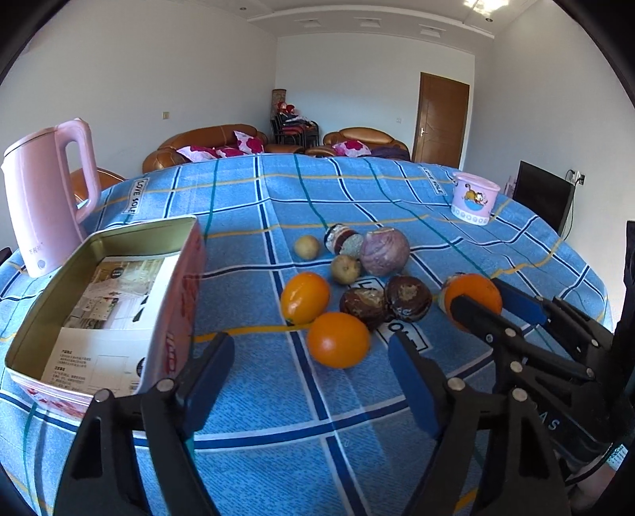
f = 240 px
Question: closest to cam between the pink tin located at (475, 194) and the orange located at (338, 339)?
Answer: orange

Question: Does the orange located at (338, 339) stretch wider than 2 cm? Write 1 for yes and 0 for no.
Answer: 1

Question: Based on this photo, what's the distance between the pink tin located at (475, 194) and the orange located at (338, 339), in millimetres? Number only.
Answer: 401

